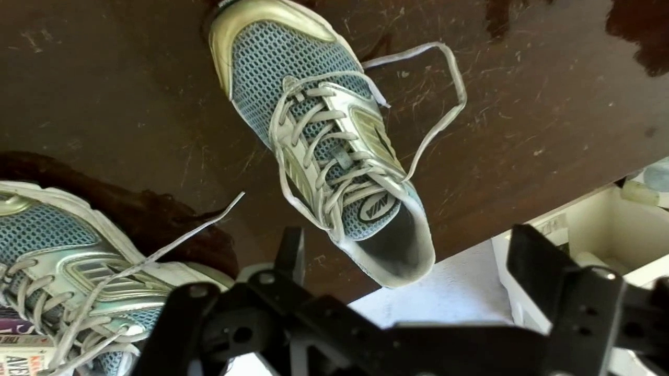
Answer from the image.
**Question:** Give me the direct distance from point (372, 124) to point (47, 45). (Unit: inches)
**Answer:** 10.0 inches

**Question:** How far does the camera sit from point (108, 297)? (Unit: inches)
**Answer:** 11.9 inches

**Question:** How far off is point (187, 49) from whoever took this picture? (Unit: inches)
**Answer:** 12.3 inches

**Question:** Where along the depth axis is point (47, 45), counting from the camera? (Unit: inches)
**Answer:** 11.5 inches

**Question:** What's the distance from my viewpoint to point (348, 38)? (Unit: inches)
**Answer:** 13.0 inches

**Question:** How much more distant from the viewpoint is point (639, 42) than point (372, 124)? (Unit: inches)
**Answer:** 3.6 inches

